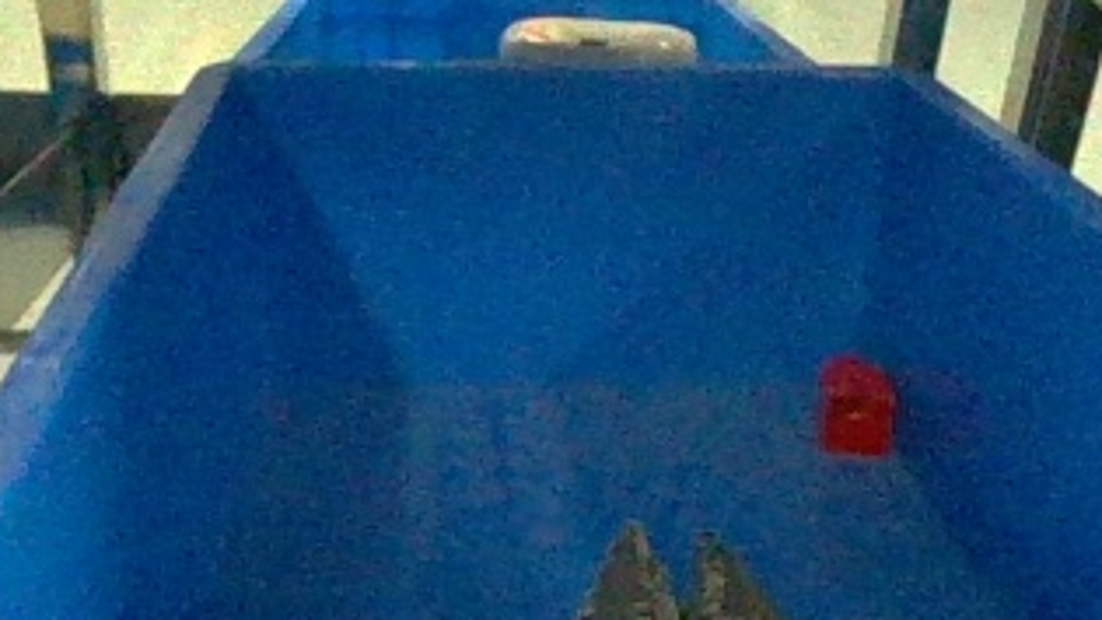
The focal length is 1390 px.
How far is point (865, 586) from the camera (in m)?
0.574
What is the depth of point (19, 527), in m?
0.306
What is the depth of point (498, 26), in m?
1.109
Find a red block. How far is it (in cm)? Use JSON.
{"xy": [858, 408], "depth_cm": 66.4}
